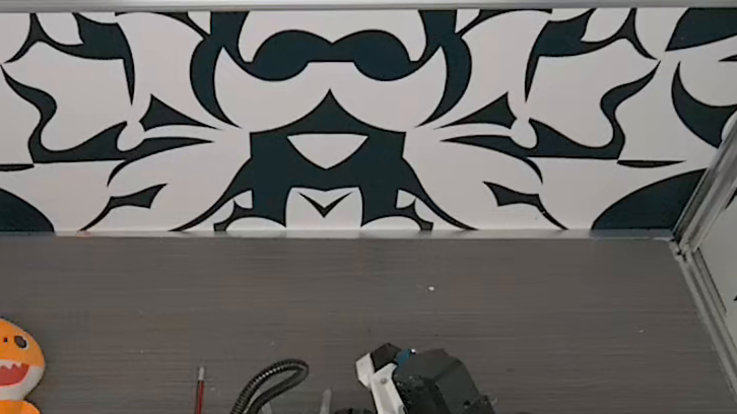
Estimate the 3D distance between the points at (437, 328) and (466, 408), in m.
0.453
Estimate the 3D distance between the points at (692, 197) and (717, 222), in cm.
5.4
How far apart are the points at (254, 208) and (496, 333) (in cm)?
42.5
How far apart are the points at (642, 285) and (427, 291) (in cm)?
34.2
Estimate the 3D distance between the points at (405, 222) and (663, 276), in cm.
41.6
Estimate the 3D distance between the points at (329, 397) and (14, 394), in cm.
40.7
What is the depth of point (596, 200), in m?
1.228
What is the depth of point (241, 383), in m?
0.638
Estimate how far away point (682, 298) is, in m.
1.195
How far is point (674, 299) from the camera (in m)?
1.195
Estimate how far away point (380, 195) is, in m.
1.225
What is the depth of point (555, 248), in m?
1.262
